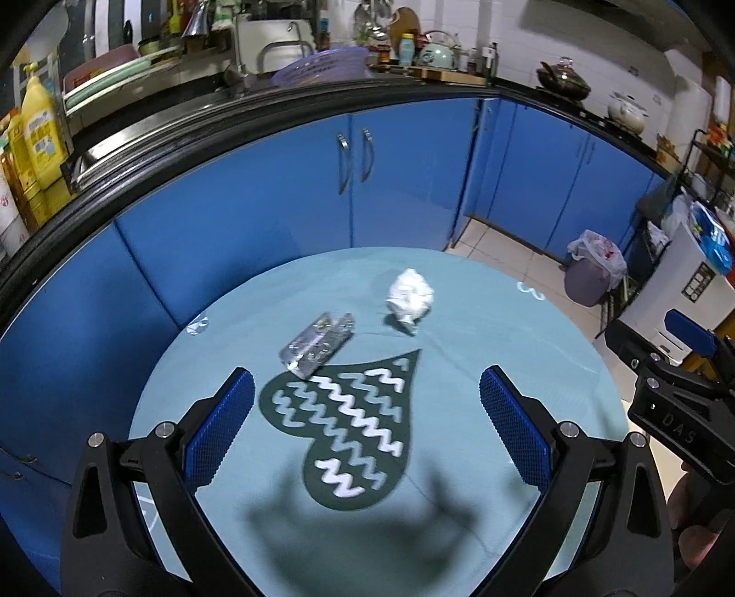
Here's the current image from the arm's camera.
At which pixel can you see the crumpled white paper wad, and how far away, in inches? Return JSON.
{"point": [410, 295], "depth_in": 11.5}
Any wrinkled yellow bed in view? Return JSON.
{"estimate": false}
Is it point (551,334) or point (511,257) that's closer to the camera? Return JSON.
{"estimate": "point (551,334)"}
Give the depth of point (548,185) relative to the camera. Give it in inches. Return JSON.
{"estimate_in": 43.5}
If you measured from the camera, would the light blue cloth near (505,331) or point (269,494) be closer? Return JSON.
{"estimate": "point (269,494)"}
